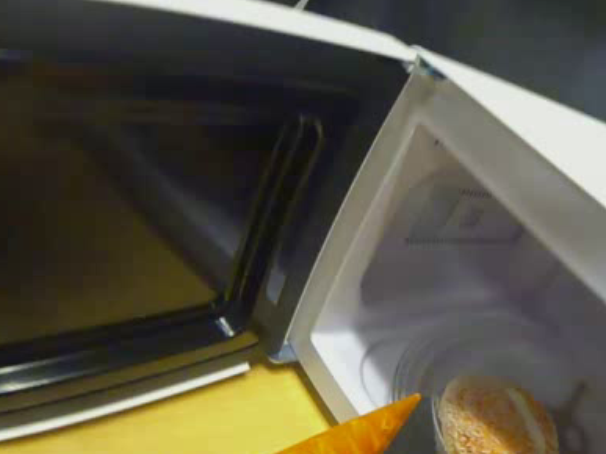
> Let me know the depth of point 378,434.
0.128 meters.
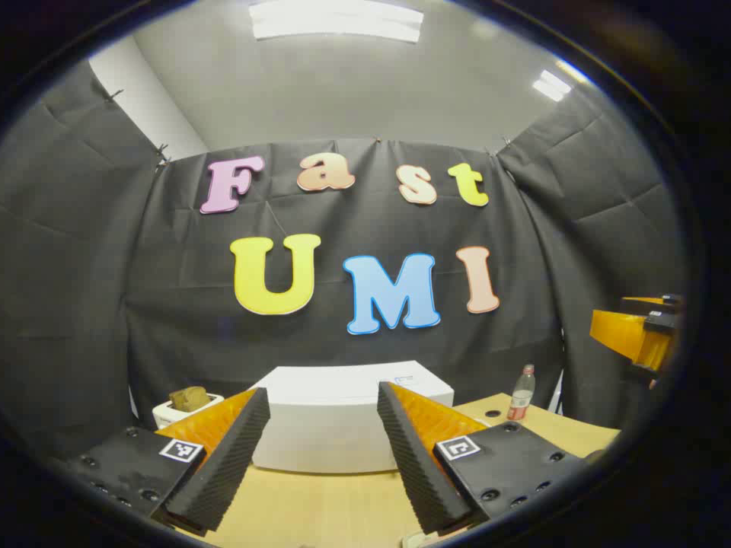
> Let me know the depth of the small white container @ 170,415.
0.342 meters.
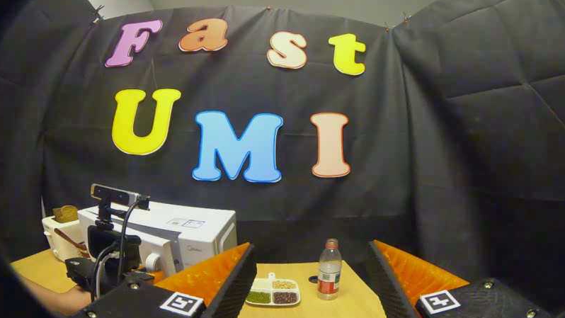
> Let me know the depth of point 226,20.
0.902 meters.
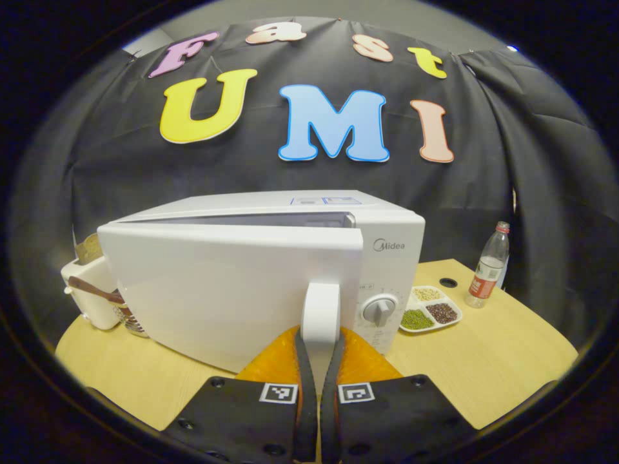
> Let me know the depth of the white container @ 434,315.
0.351 meters.
